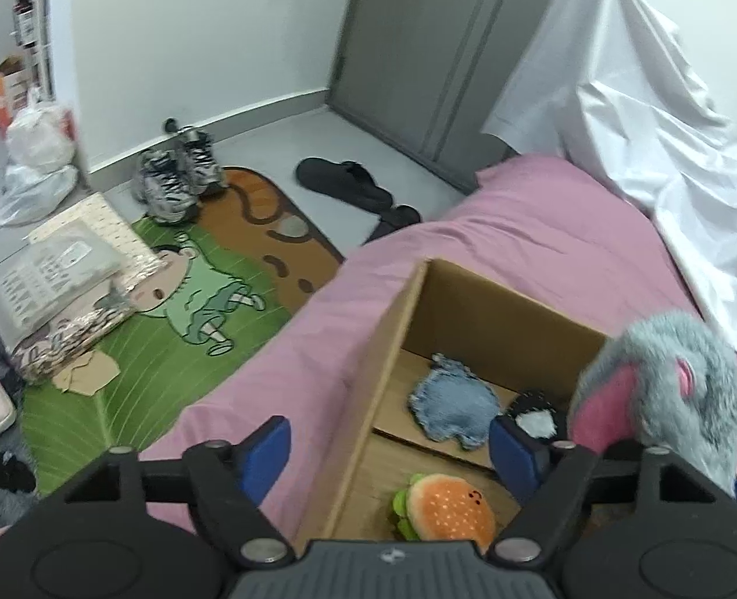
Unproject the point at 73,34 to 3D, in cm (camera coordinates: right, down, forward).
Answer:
(-66.1, -59.4, 65.4)

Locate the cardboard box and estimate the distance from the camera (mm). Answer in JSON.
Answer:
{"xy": [396, 339], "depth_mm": 210}

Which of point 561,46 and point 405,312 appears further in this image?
point 561,46

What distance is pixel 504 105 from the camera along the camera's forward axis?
728mm

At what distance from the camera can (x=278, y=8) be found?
103.5cm

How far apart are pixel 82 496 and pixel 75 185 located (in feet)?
3.83

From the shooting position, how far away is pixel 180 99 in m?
1.02

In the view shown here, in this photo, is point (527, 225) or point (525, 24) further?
point (525, 24)

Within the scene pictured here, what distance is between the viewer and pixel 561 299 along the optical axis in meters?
0.39

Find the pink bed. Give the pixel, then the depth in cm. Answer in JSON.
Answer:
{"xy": [541, 235], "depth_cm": 44.7}

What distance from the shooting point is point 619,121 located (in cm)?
55.6

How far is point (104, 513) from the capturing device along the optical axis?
0.197ft

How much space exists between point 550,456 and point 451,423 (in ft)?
0.58

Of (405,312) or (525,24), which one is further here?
(525,24)

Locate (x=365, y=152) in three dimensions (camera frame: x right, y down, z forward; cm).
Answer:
(-1.4, -47.3, 134.0)

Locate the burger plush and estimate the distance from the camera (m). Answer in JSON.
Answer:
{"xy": [446, 508], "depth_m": 0.210}

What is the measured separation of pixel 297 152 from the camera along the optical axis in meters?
1.26

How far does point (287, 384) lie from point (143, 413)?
1.729 ft

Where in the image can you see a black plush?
[536, 421]

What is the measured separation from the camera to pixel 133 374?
697 mm

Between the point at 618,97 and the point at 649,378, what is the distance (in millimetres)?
628

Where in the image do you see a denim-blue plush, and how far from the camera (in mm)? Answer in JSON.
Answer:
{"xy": [454, 409], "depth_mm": 268}
